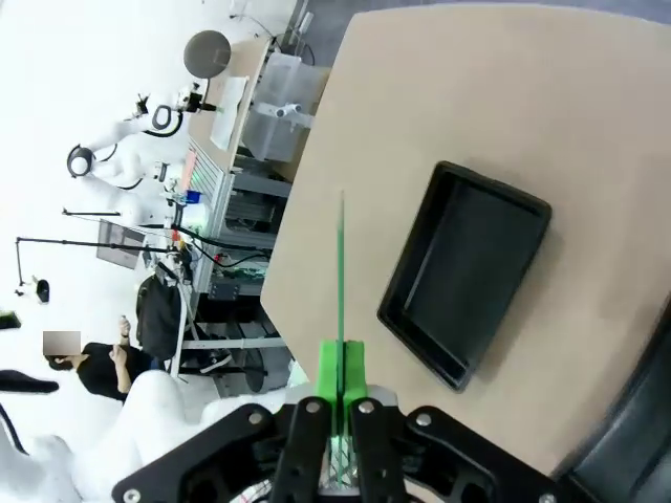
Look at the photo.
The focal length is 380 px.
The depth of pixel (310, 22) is 259.5 centimetres.
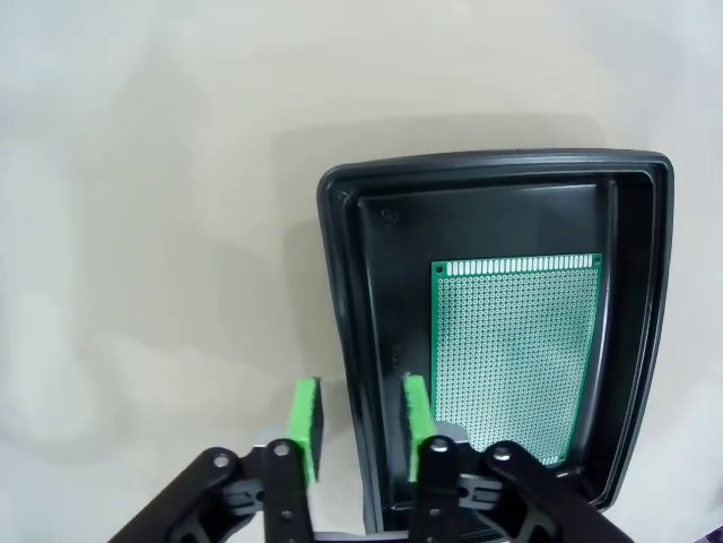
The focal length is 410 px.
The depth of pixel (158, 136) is 14.7 centimetres.
